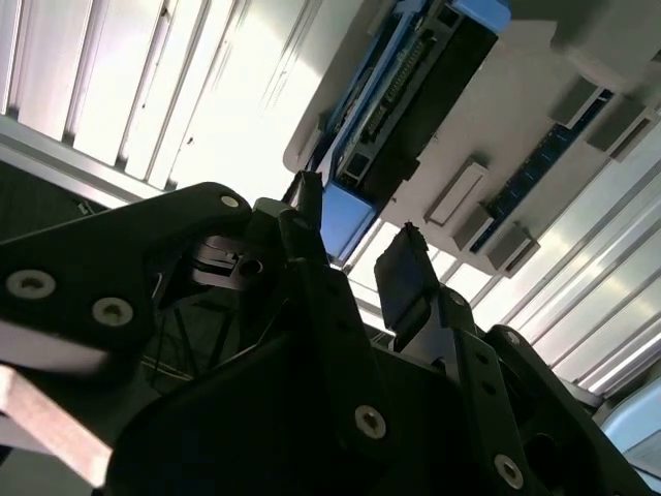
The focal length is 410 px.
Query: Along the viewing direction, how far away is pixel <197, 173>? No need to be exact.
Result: approximately 32 centimetres
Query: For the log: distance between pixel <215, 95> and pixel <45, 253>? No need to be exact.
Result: approximately 25 centimetres
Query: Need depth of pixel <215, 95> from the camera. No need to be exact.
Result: approximately 29 centimetres
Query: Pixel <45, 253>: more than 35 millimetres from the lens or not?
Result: yes
